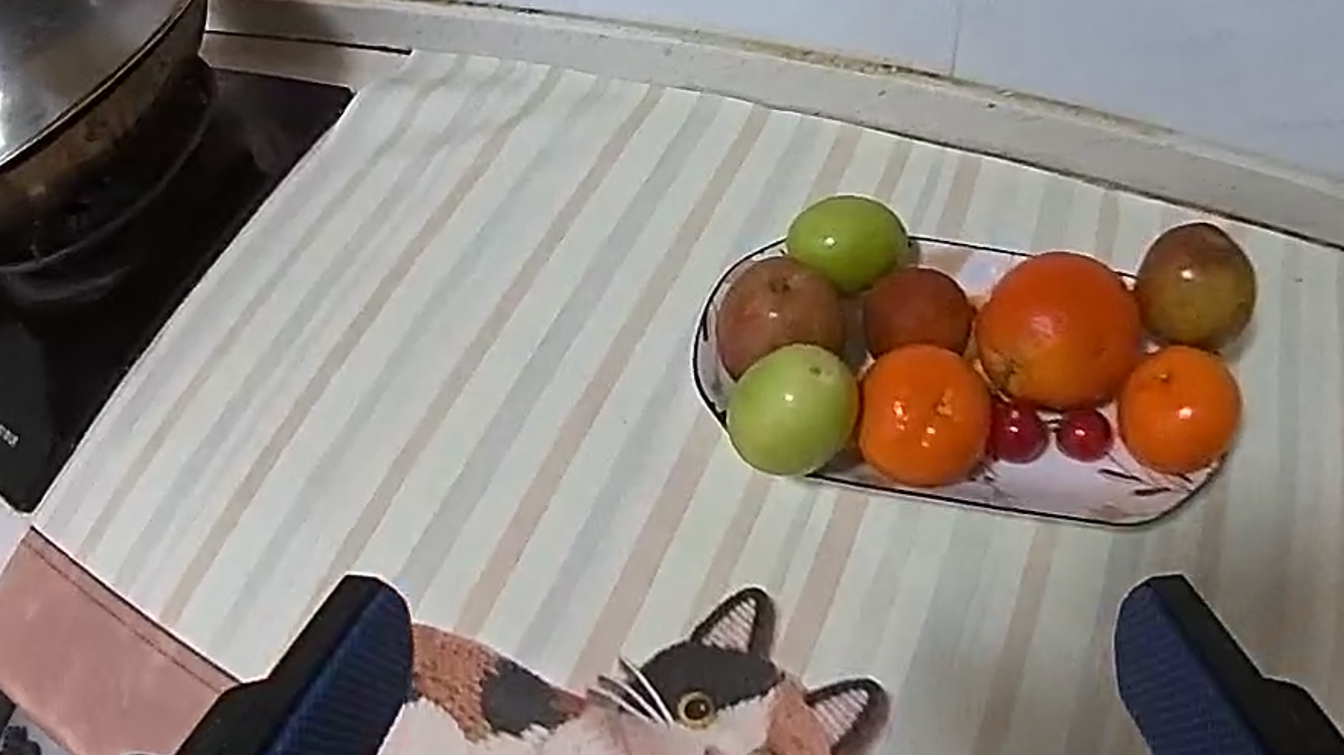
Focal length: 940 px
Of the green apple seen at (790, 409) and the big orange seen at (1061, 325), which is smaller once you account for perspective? green apple
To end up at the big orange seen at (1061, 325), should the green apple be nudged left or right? right
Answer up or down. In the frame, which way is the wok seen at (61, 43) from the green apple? up
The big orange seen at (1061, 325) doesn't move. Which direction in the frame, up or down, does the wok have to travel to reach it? down
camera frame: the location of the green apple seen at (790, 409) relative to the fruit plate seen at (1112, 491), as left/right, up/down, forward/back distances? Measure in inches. 6.3 to the left, 1.8 up, 1.5 back
